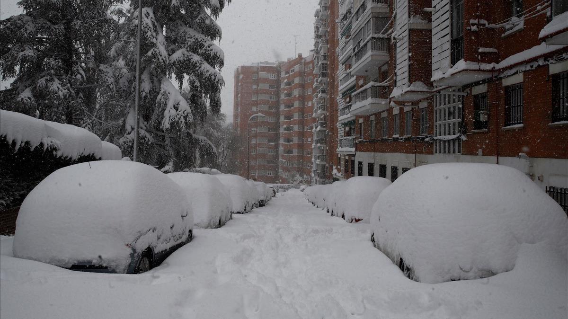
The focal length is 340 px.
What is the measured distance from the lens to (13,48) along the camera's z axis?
24.0 ft

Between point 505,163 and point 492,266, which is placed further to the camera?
point 505,163

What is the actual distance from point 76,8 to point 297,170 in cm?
6070

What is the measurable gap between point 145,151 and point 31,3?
8.28 m

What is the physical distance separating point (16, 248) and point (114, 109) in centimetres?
1472

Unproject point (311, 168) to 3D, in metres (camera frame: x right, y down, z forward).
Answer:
(5.30, 1.77, 65.75)

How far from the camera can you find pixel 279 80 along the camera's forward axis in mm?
78625

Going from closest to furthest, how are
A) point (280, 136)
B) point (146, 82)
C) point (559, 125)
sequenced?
point (559, 125) < point (146, 82) < point (280, 136)

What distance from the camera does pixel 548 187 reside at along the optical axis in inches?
334

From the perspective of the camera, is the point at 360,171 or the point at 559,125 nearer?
the point at 559,125

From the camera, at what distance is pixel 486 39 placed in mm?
11117

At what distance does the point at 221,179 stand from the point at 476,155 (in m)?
9.59

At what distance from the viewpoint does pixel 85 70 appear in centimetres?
1232

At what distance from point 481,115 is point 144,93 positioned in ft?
44.5

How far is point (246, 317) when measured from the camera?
137 inches

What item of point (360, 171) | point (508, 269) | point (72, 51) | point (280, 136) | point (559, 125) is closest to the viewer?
point (508, 269)

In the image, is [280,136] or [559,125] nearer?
[559,125]

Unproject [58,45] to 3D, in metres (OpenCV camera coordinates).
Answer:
(-6.40, -3.24, 9.77)

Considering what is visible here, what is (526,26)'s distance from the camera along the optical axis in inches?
384

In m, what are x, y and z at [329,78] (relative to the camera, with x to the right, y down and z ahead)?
(6.61, -11.80, 50.19)

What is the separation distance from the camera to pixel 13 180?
4098 mm

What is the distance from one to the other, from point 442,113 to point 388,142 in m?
6.53

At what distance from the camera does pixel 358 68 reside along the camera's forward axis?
81.0ft
